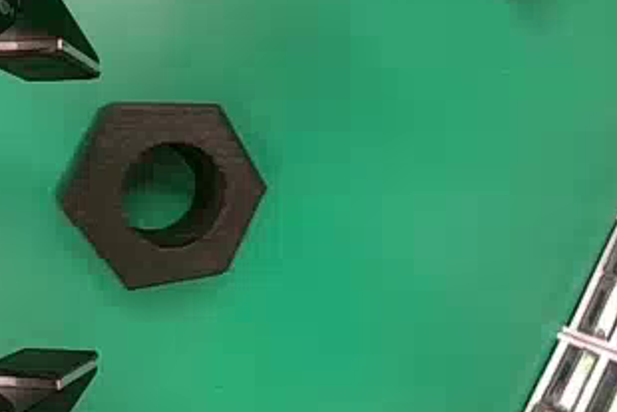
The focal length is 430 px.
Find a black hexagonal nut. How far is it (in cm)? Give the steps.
Pixel: (184, 251)
Edge pixels: (120, 277), (206, 106)
Size in the image = sqrt((206 - 120)**2 + (277 - 106)**2) = 191 px
Actual size ~ 8.8 cm
Distance = focal length * actual size / size in the image = 430 * 8.8 / 191 = 19.8 cm
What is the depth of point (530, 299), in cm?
46.4
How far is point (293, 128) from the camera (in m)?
0.286
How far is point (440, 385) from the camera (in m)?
0.406
